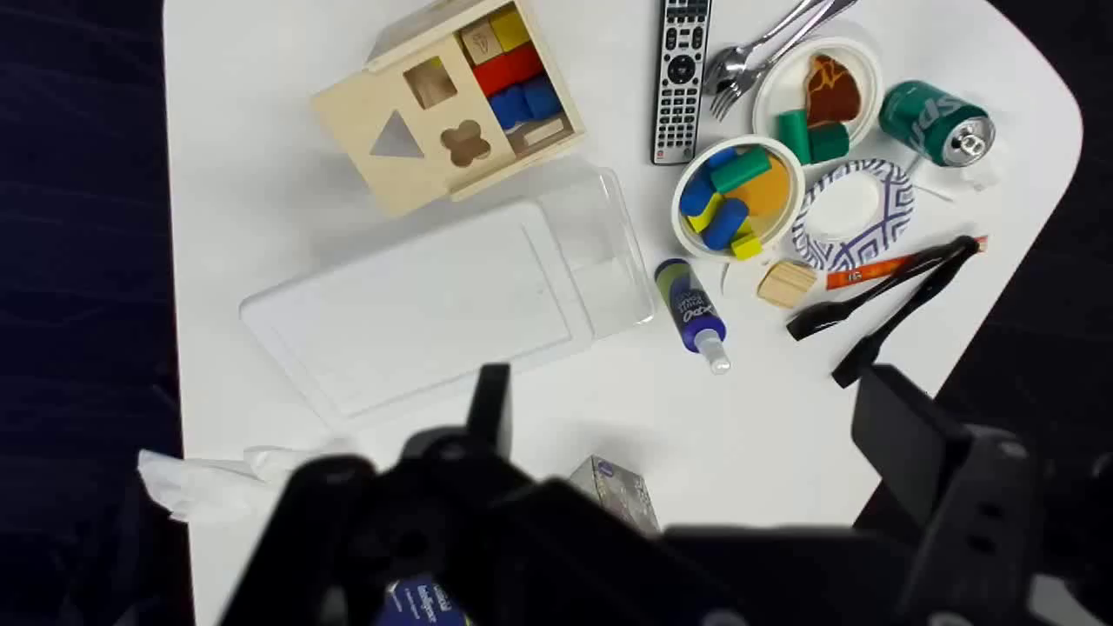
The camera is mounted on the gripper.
- Which lies at a shorter distance from the camera: the tissue box located at (612,491) or the remote?
= remote
- Tell me the width of the spray bottle in the real world. [metres] Leave out the unit.
= 0.049
- How far is it from the tissue box located at (612,491) over to the wooden shape box located at (470,113)? [metres] Leave out the unit.
= 0.619
